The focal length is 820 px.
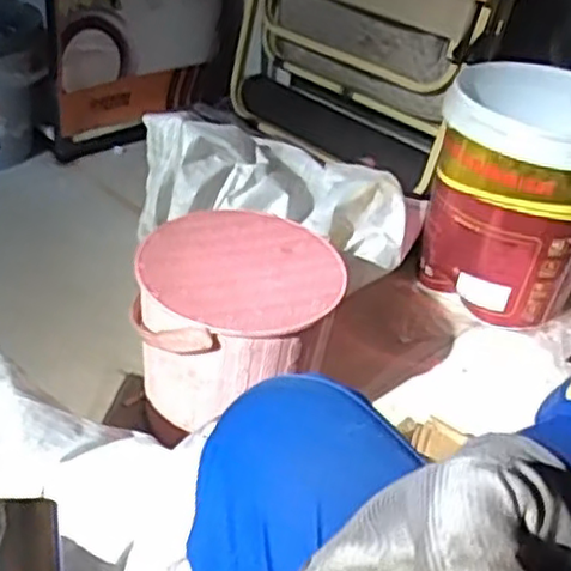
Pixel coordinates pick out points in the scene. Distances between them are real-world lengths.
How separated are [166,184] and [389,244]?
35.9cm

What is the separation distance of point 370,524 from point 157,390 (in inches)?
32.28

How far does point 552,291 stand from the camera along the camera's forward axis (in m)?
1.250

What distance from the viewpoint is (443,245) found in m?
1.277

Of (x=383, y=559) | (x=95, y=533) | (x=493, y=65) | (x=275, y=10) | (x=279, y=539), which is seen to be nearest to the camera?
(x=383, y=559)

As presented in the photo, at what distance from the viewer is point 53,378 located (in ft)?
3.818

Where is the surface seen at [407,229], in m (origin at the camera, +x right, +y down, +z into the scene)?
(0.190, -0.089, 1.315)

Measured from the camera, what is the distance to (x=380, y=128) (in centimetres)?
164.7

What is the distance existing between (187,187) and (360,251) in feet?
0.964

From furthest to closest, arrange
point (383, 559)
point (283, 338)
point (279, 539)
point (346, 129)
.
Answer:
point (346, 129) > point (283, 338) > point (279, 539) > point (383, 559)

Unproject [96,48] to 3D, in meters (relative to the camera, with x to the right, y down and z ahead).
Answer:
(-0.363, -0.456, 1.537)

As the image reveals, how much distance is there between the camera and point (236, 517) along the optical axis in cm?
45.6

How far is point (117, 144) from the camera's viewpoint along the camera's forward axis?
66.70 inches

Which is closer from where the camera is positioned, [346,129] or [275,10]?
[275,10]

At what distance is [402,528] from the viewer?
227 millimetres

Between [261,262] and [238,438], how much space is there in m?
0.545

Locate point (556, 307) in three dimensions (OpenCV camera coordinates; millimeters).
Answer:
(403, 32, 1280)

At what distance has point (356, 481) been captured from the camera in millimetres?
456

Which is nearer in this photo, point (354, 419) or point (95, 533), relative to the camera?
point (354, 419)

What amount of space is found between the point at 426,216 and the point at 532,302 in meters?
0.218

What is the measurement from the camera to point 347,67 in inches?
59.81

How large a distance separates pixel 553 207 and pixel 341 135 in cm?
68.8
